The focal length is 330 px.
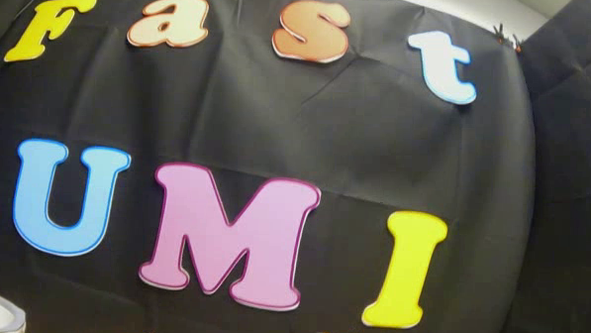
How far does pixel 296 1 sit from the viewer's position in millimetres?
781

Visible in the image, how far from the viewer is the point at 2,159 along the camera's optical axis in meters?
0.544

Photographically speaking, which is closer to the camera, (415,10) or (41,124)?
(41,124)

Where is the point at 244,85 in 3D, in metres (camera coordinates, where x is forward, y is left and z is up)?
(0.672, 0.107, 0.204)

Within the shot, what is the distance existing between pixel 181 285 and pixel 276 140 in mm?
389

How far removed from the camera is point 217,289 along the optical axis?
56.3 cm

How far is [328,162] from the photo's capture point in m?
0.656

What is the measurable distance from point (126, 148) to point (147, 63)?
0.245 metres

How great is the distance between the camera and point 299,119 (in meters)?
0.674

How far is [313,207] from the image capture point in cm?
62.5

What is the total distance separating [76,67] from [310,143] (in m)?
0.624

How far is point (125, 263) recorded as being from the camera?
55.1cm

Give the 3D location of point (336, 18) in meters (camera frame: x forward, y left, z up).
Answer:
(0.779, -0.128, 0.461)

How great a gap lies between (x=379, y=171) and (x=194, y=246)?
423 millimetres

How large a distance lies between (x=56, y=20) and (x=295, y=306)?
3.605 feet

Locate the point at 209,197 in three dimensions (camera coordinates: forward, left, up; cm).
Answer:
(59.9, 16.8, -6.8)

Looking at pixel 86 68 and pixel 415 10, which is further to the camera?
pixel 415 10

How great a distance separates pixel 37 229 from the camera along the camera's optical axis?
52.9cm

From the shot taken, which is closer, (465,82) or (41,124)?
(41,124)

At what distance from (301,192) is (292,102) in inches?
8.88

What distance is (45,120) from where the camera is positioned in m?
0.586
